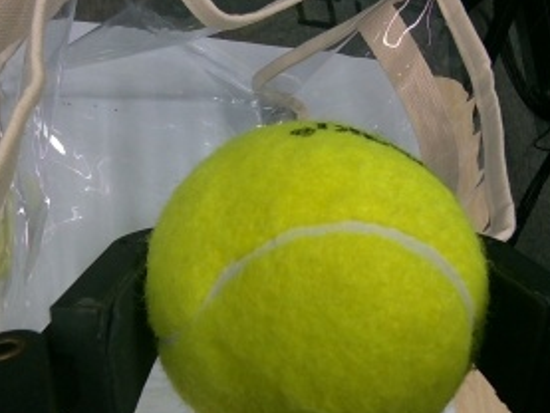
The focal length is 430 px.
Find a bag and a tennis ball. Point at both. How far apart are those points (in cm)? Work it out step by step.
Bag: at (169, 86), depth ≈ 35.0 cm
Tennis ball: at (318, 265), depth ≈ 6.3 cm
Gap across the image ≈ 15.1 cm
Depth gap = 35.0 − 6.3 = 28.7 cm
Total distance = √(gap across the image² + depth gap²) = √(15.1² + 28.7²) = 32.4 cm
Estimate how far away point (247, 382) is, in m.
0.066
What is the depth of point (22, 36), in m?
0.190
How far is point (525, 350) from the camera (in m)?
0.074
